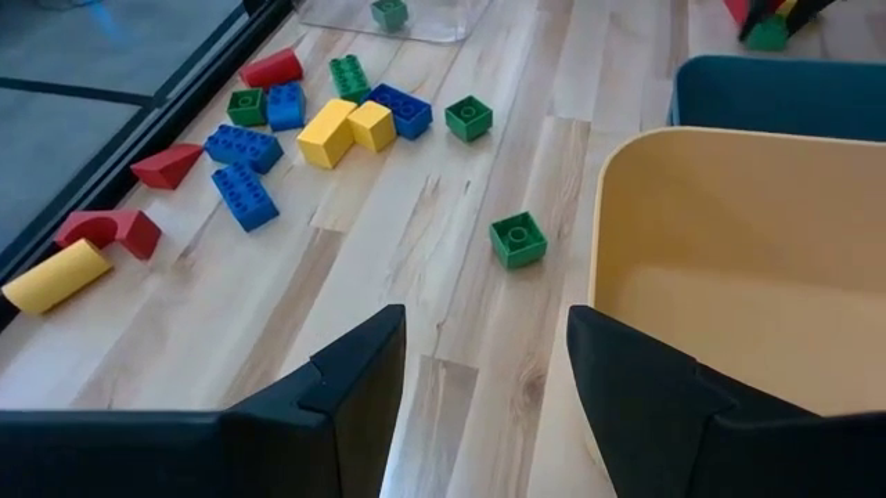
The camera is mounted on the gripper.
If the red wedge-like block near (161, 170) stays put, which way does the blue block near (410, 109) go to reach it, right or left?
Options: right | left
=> left
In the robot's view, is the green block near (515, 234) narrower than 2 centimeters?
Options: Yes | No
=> No
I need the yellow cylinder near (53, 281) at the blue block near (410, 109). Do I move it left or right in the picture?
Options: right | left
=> right
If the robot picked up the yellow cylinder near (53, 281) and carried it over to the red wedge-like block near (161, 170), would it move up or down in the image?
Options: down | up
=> up
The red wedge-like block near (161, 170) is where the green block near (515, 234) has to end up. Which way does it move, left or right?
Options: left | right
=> left
